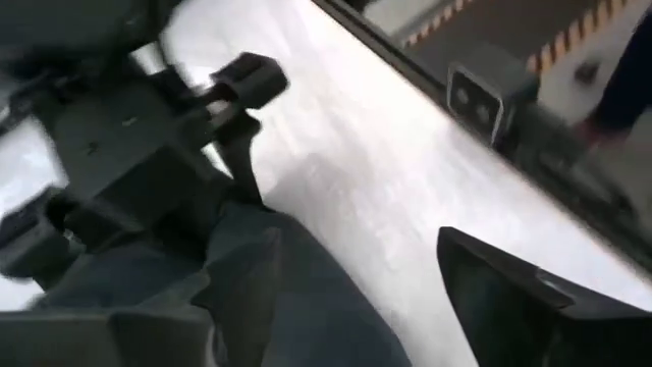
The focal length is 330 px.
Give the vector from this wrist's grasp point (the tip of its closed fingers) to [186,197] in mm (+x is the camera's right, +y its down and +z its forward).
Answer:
(-76, -14, 42)

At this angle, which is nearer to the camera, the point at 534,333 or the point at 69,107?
the point at 534,333

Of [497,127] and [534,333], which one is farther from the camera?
[497,127]

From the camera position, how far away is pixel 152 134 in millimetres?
140

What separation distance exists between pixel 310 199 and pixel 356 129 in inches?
2.72

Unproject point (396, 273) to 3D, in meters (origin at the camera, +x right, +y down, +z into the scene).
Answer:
(0.043, 0.055, 0.208)

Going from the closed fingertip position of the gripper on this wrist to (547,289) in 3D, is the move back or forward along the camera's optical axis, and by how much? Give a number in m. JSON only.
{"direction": "back", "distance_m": 0.045}

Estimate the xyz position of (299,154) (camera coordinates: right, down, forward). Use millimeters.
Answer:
(-25, -27, 279)

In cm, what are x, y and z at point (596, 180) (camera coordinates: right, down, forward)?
(15.6, -0.3, 19.0)

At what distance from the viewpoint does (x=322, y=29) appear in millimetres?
344

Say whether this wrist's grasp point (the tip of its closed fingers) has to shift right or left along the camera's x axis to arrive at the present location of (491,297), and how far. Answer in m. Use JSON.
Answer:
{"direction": "right", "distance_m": 0.028}

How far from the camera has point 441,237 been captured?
0.342ft

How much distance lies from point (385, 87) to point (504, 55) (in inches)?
4.17

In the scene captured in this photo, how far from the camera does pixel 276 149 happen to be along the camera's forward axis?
0.290m

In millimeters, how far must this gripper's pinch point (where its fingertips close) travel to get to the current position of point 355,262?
116

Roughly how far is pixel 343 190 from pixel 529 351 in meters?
0.189

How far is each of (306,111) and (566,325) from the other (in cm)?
26.7

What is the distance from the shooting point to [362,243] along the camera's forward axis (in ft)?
0.738

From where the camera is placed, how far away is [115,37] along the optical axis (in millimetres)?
112

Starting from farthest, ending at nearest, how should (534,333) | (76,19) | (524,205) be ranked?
(524,205)
(76,19)
(534,333)

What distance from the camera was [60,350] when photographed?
0.036 meters

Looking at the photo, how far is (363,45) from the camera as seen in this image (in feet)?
1.034

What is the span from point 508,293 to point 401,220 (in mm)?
153

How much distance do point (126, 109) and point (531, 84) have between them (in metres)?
0.209

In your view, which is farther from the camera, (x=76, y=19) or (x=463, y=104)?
(x=463, y=104)

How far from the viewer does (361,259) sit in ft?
0.721

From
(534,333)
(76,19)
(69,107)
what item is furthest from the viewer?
(69,107)
